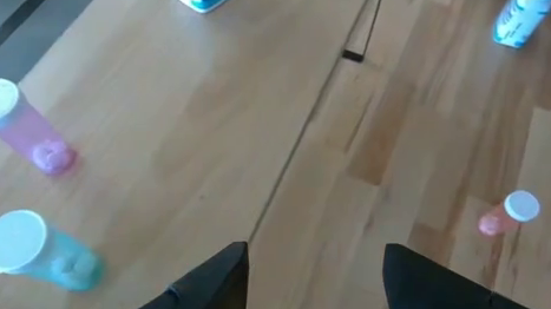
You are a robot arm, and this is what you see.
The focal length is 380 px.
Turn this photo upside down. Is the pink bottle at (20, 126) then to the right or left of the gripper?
right
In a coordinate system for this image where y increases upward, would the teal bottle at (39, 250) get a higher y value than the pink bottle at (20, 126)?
no
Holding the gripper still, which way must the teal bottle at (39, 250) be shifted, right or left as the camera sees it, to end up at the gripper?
right
